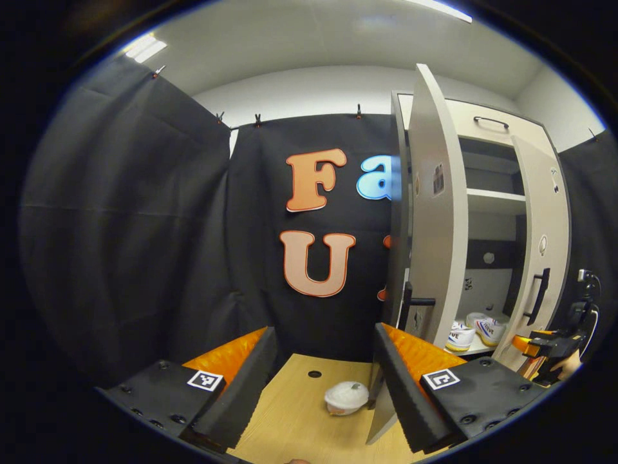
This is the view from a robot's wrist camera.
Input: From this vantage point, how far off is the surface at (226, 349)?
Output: It's about 10.1 centimetres away.
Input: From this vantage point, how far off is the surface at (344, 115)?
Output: It's about 93.8 centimetres away.
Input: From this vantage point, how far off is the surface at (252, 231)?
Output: It's about 92.1 centimetres away.
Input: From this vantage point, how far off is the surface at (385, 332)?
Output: It's about 12.2 centimetres away.
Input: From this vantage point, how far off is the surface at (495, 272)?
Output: It's about 54.7 centimetres away.
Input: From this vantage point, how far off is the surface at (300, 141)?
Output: It's about 96.4 centimetres away.
